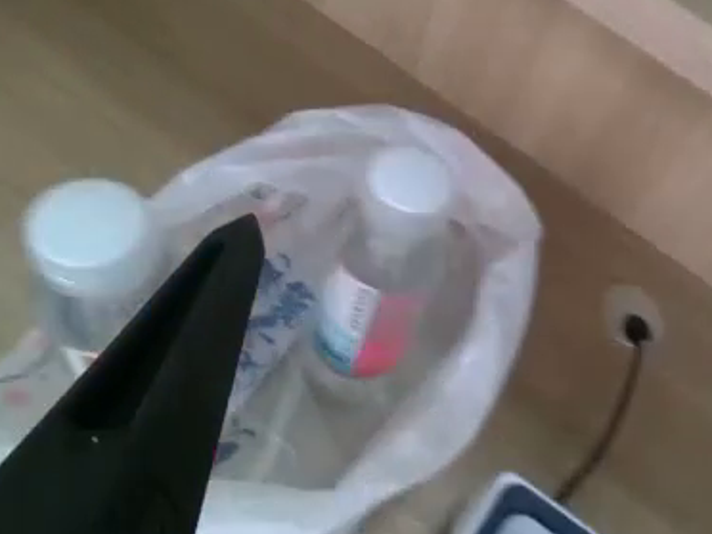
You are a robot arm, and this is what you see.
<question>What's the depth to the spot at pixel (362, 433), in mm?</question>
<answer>About 391 mm.</answer>
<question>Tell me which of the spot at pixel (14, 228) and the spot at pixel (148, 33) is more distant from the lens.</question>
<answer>The spot at pixel (148, 33).</answer>
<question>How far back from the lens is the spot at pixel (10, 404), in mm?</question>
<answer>About 332 mm.</answer>
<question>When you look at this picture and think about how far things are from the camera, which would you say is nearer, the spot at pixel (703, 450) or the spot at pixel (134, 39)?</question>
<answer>The spot at pixel (703, 450).</answer>
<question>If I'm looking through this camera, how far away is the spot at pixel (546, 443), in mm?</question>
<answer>About 411 mm.</answer>
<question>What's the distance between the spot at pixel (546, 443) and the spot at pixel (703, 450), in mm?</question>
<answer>About 115 mm.</answer>
